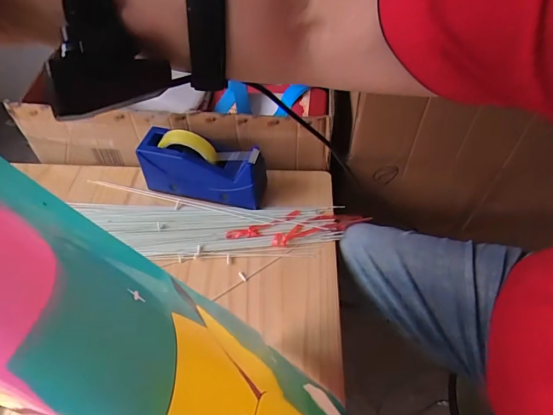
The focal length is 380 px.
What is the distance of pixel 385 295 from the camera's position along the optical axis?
0.58 metres

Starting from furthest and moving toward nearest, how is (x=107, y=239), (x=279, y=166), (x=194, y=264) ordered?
(x=279, y=166) → (x=194, y=264) → (x=107, y=239)

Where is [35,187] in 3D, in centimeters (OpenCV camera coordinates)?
(-16.3, -1.4, 25.9)

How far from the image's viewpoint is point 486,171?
746 mm

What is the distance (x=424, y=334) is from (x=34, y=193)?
0.51m

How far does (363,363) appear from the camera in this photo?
98.6cm

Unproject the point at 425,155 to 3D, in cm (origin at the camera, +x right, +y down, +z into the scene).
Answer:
(28.1, -9.7, 72.1)

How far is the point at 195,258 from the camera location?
59.4 cm

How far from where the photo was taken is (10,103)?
69.5cm

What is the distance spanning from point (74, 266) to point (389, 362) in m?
0.94

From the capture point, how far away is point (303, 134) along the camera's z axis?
0.67m

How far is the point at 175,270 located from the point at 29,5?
0.42 metres

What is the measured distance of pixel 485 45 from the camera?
21.2 centimetres

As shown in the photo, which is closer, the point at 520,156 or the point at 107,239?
the point at 107,239

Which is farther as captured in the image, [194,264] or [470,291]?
[194,264]

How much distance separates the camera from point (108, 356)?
0.20 m

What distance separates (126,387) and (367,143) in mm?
585

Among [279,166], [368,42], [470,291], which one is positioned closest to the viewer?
[368,42]

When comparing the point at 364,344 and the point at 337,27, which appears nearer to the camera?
the point at 337,27

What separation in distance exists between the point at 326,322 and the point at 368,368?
1.763ft

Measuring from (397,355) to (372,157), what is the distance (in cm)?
56.4

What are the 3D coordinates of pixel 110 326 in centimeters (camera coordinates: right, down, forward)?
(-9.0, 6.5, 20.9)

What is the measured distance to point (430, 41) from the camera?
211 millimetres
